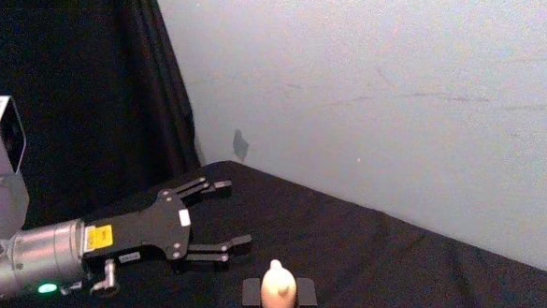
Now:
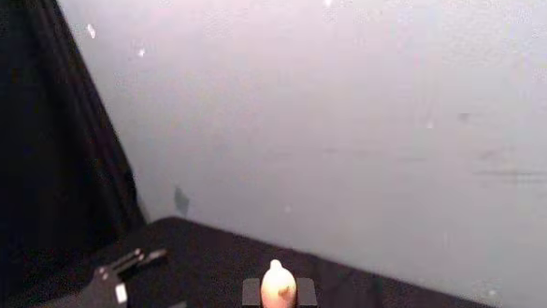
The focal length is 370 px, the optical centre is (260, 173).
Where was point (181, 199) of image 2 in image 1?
[240, 144]
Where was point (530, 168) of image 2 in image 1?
out of view
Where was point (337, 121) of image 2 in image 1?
[437, 59]
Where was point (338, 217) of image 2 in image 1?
[418, 172]
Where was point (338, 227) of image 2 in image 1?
[415, 183]
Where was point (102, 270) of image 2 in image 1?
[166, 192]
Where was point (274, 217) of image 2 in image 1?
[341, 168]
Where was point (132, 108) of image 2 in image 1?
[199, 43]
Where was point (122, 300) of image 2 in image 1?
[185, 225]
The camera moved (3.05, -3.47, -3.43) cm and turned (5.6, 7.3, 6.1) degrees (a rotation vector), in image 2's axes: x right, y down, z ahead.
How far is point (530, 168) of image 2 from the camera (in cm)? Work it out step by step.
Same point in image 1: out of view, so can't triangulate
Depth by eye ≈ 33.3 cm
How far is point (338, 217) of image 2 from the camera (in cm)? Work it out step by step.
Same point in image 1: (418, 172)
Lens distortion: small
Without the rotation = (418, 172) rotated by (-5.6, -7.3, -6.1) degrees = (366, 194)
Parallax in x = 366 - 338 = 28 px
Pixels from centre = 366 - 260 = 106 px
Depth = (focal length * move right - pixels from centre * move ahead) / parallax = (370 * 3.05 - 106 * (-3.43)) / 28 = (1128.5 - (-363.58)) / 28 = 1492.08 / 28 = 53.3 cm
